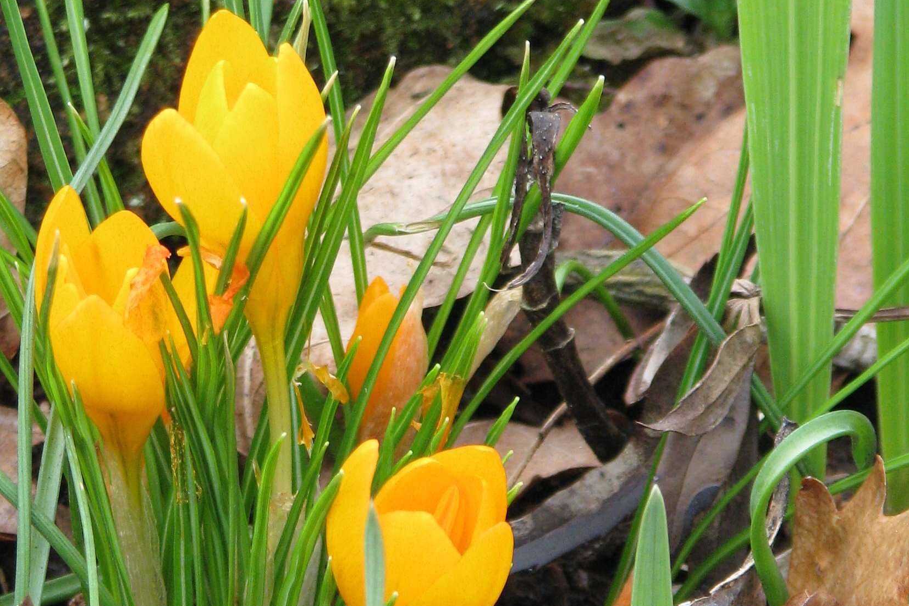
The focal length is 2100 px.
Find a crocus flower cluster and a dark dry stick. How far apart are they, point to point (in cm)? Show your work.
Crocus flower cluster: pixel (141, 320), depth ≈ 28.6 cm
Dark dry stick: pixel (565, 354), depth ≈ 34.7 cm
Gap across the image ≈ 6.7 cm
Depth gap = 34.7 - 28.6 = 6.1 cm
Distance = sqrt(gap across the image^2 + depth gap^2) = sqrt(6.7^2 + 6.1^2) = 9.1 cm
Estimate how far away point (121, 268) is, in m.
0.286
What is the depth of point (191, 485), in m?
0.310
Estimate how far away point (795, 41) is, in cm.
33.3
